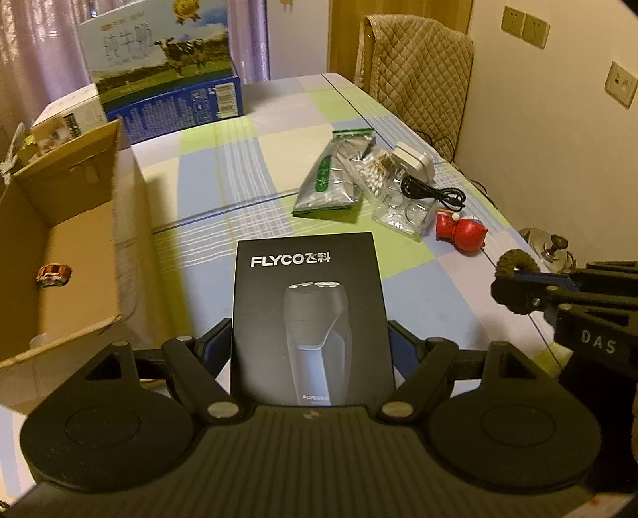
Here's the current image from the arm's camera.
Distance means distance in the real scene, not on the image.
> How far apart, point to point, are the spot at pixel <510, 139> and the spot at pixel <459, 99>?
Estimated: 22.9 centimetres.
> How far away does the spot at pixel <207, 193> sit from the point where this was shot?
41.7 centimetres from the camera.
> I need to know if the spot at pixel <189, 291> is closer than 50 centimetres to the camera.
yes
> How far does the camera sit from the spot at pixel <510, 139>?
Maybe 74.1 centimetres.
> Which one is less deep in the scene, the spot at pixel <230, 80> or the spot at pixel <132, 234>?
Pretty sure it's the spot at pixel <132, 234>.
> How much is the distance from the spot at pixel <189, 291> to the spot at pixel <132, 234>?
Close to 9.7 centimetres.
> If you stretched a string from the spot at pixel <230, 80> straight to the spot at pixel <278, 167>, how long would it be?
Roughly 22.7 centimetres in a straight line.
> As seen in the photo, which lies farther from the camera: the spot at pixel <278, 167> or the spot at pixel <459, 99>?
That's the spot at pixel <459, 99>.
